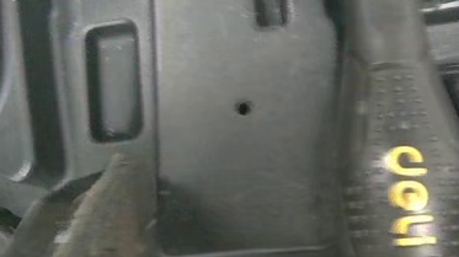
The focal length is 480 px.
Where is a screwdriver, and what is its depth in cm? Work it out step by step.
Location: (407, 176)
Opposite edges: (340, 107), (448, 99)
Size in the image = √((448 − 340)² + (107 − 99)²) = 108 px
Actual size ≈ 2.1 cm
Depth = focal length × actual size / size in the image = 480 × 2.1 / 108 = 9.3 cm
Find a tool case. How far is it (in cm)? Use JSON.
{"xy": [142, 6], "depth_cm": 12.2}
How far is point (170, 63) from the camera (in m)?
0.11
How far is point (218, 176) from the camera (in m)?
0.10
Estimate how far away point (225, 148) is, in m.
0.11
